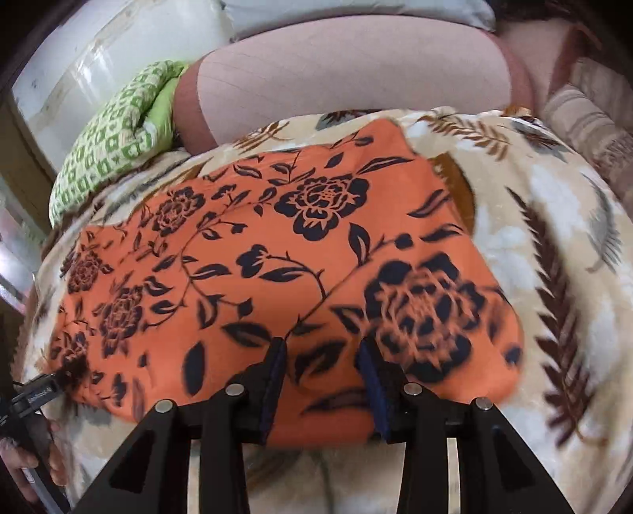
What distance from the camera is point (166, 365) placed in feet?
0.406

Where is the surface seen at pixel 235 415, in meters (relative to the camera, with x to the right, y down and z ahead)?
(-0.026, 0.049, 0.061)

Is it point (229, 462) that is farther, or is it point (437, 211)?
point (437, 211)

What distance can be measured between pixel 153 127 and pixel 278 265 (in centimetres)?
43.4

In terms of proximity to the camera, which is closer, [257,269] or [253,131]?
[257,269]

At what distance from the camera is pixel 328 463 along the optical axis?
0.097 meters

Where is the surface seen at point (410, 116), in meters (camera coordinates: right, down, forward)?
(0.134, -0.207, 0.294)

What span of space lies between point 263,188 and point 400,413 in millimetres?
210

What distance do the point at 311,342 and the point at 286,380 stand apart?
2.5 centimetres

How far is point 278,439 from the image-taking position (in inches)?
3.84

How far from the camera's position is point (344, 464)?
0.313 feet

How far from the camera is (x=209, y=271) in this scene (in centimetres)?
16.8

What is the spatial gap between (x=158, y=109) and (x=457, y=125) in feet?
1.816

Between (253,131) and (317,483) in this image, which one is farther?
(253,131)

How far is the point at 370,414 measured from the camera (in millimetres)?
95

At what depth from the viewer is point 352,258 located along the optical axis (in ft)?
0.482

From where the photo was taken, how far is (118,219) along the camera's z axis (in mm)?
317
